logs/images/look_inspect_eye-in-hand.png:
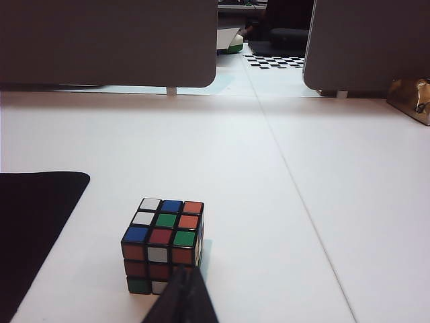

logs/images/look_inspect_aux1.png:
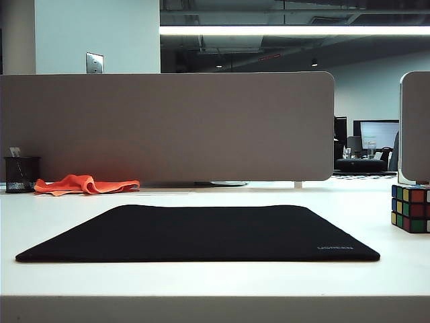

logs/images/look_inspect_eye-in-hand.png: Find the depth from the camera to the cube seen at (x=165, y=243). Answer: about 0.23 m
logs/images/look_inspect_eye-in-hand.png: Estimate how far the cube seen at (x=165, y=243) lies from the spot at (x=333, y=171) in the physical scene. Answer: about 0.29 m
